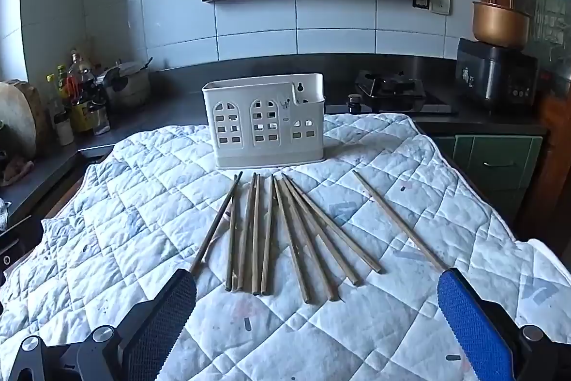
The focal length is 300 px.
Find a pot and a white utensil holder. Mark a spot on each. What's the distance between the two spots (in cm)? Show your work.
Pot: at (499, 25), depth ≈ 72.7 cm
White utensil holder: at (265, 121), depth ≈ 45.8 cm
Gap in the image plane ≈ 80.3 cm
Depth gap = 72.7 - 45.8 = 26.9 cm
Total distance = √(gap in the image plane² + depth gap²) = √(80.3² + 26.9²) = 84.7 cm
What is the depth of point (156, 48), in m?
1.044
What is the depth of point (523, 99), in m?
0.791
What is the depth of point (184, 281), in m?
0.098
